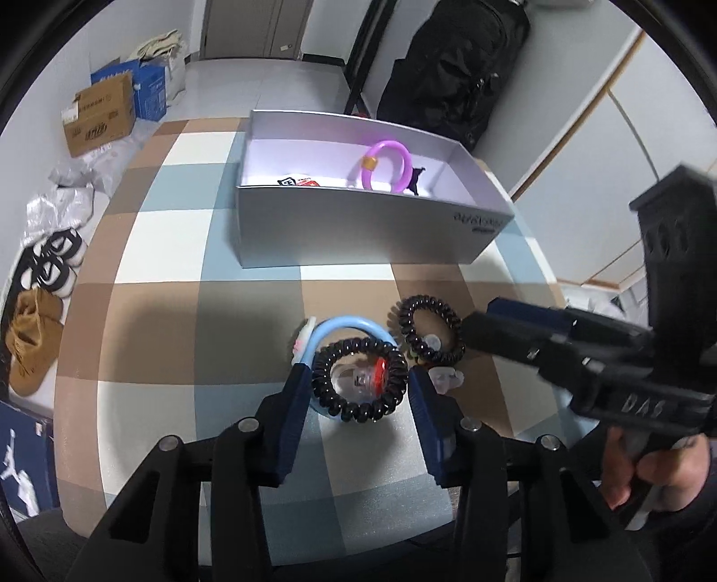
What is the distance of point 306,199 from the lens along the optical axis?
0.12 meters

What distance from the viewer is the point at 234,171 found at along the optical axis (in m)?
0.20

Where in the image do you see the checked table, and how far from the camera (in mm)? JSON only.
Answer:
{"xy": [170, 251], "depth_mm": 147}

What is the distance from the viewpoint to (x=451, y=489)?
0.416 feet

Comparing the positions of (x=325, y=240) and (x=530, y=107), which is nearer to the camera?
(x=325, y=240)

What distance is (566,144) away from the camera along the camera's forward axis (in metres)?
0.31

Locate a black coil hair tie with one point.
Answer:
(361,381)

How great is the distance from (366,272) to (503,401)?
13.2cm

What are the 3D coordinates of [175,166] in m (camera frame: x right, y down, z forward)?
(-0.160, -0.122, 0.181)

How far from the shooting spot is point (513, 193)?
16.69 inches

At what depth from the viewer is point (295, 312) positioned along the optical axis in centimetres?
15.6

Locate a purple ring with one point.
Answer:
[386, 167]

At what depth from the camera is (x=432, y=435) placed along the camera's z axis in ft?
0.23

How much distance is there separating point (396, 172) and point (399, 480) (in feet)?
0.78

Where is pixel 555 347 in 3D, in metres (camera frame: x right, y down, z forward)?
(0.081, 0.017, 0.092)

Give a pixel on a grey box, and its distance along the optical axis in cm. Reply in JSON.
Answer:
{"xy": [359, 228], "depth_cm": 15.3}

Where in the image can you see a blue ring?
[345,325]

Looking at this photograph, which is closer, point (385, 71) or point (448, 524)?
point (448, 524)

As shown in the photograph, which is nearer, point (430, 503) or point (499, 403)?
point (430, 503)

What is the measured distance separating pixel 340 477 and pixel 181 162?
26.7 cm

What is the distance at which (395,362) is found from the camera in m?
0.13

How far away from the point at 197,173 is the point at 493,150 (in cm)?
51.5
